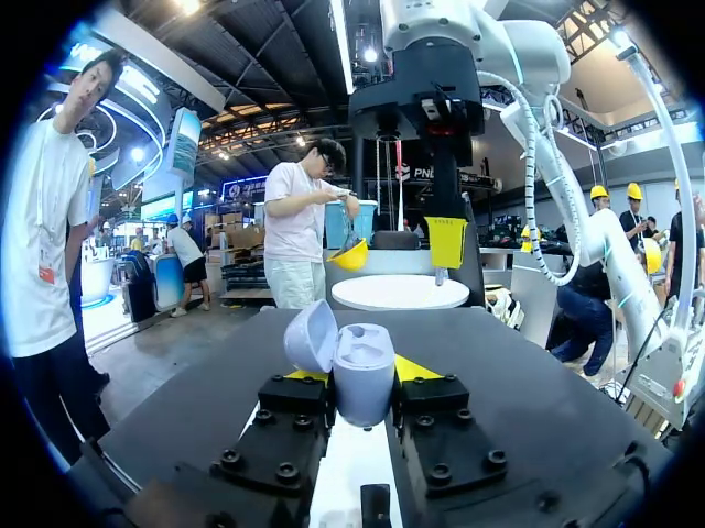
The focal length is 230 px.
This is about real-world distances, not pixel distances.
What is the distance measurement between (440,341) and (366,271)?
2.974 feet

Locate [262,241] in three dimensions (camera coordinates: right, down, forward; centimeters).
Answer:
(-136.7, -38.0, 294.5)

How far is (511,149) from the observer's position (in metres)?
3.549

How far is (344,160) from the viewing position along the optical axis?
123.2cm

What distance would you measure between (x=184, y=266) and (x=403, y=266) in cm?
253.6

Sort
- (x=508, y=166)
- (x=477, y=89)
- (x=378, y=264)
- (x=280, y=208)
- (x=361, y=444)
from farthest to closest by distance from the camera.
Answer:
(x=508, y=166)
(x=378, y=264)
(x=280, y=208)
(x=361, y=444)
(x=477, y=89)

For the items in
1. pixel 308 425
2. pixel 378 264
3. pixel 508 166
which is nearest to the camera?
pixel 308 425

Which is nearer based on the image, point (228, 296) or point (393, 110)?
point (393, 110)

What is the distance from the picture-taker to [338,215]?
1.427 m

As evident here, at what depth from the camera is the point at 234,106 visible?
371.9 centimetres

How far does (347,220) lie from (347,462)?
1305mm

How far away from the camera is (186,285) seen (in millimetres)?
2349

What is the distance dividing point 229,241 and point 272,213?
2.581 m

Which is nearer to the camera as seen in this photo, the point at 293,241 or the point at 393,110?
the point at 393,110

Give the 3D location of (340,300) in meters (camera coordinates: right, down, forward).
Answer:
(-0.086, 0.124, 0.899)

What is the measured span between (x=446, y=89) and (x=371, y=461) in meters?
0.308

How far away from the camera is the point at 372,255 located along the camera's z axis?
132.3 centimetres

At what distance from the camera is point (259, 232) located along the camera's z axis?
9.696 ft

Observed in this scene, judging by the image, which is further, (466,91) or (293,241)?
(293,241)

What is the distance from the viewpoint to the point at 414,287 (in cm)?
104.4

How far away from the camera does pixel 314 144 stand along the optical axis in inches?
46.04

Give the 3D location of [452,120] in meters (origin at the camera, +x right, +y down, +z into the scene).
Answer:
(0.060, -0.100, 0.124)

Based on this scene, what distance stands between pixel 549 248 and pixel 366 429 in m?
2.021
